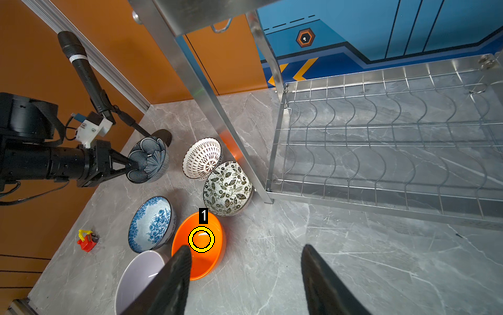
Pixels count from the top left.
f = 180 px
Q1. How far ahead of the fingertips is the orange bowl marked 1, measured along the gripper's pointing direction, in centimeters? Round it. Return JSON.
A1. {"value_cm": 19}

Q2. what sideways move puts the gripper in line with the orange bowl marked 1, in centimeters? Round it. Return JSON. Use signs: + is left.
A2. {"left_cm": 10}

